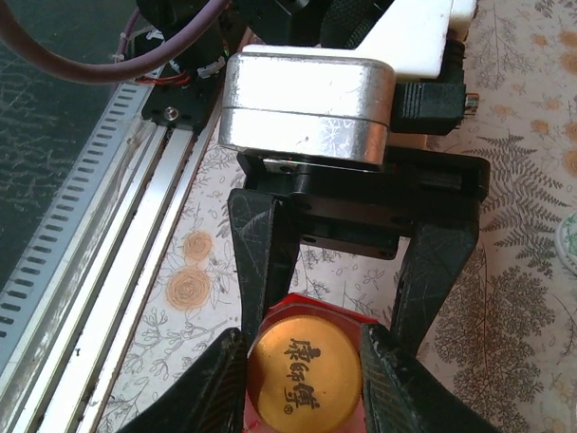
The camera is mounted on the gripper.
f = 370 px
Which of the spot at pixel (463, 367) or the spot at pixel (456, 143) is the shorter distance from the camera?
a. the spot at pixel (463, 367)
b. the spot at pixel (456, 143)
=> a
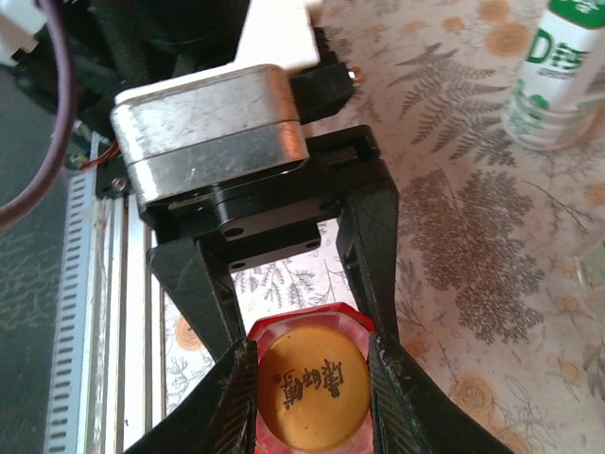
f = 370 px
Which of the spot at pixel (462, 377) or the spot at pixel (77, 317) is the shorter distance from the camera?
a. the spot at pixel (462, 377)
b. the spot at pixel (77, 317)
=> a
